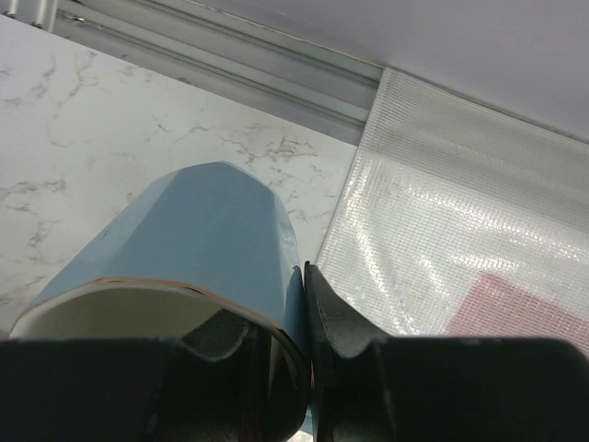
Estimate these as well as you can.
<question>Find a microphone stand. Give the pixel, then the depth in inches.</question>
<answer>I'd need a view that shows the microphone stand, and this one doesn't.</answer>
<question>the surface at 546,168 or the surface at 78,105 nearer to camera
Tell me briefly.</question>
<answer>Looks like the surface at 546,168.</answer>
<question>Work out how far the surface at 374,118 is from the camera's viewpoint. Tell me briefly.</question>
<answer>Approximately 11.3 in.</answer>
